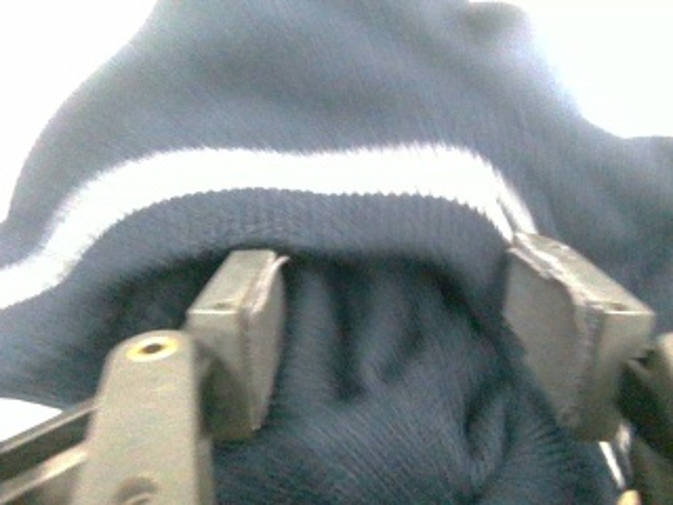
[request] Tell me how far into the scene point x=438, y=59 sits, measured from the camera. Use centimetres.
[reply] 16.4 cm.
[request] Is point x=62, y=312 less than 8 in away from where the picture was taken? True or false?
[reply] True.
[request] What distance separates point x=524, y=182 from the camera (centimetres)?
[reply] 15.1 cm.
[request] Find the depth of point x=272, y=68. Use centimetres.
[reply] 14.8 cm.
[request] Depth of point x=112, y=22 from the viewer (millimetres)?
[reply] 289 mm.
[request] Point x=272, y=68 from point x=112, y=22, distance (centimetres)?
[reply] 20.2 cm.
